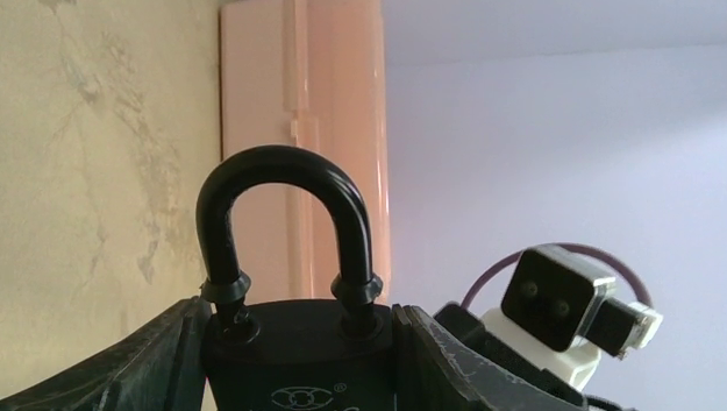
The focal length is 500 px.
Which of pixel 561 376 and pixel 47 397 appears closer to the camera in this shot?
pixel 47 397

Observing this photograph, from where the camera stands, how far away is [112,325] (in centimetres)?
36.8

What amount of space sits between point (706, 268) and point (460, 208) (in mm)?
389

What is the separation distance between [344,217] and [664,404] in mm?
836

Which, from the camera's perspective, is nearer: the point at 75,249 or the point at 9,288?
the point at 9,288

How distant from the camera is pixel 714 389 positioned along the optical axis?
2.484ft

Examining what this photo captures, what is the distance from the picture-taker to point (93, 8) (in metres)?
0.364

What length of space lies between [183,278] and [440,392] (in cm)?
47.0

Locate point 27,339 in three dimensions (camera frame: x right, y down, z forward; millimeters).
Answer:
(-198, 79, 275)

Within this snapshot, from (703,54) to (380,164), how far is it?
0.661 metres

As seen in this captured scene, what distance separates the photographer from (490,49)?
91.1 cm

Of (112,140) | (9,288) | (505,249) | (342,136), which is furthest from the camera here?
(505,249)

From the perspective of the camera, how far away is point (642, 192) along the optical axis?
0.851m

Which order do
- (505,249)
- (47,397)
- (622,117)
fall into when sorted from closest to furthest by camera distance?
1. (47,397)
2. (505,249)
3. (622,117)

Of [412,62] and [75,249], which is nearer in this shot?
[75,249]

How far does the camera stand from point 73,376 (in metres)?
0.083

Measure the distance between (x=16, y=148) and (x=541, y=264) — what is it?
11.71 inches

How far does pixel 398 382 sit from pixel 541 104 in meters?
0.865

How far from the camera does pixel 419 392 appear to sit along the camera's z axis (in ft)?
0.347

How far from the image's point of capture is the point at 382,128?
25.51 inches

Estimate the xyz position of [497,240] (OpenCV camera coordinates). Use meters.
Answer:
(0.219, 0.059, 0.842)

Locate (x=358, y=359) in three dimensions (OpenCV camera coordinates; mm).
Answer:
(-1, 39, 124)

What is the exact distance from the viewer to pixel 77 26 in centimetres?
34.2
